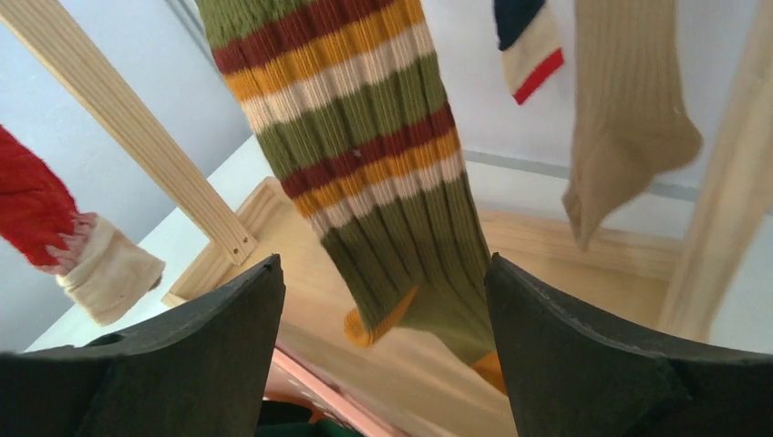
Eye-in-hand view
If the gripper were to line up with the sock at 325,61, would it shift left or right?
left
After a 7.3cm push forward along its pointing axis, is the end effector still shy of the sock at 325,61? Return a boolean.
false
